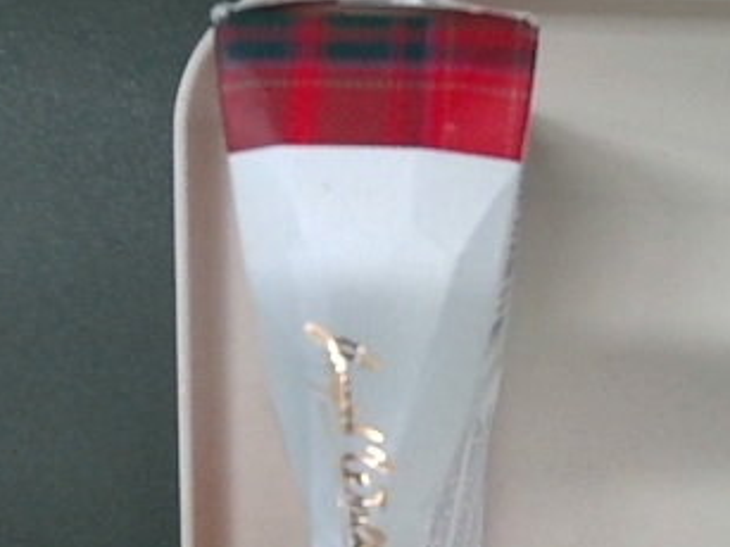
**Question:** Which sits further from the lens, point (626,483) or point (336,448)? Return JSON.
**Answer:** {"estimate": "point (626,483)"}

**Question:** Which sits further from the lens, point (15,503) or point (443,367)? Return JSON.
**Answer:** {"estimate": "point (15,503)"}

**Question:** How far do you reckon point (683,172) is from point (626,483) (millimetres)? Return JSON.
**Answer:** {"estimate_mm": 76}

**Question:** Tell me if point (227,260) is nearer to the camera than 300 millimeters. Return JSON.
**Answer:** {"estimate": true}

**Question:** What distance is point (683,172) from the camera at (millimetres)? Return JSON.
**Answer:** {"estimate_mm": 214}

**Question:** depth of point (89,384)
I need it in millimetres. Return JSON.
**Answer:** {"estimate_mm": 227}

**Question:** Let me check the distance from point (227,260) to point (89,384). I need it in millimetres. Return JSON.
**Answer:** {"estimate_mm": 45}

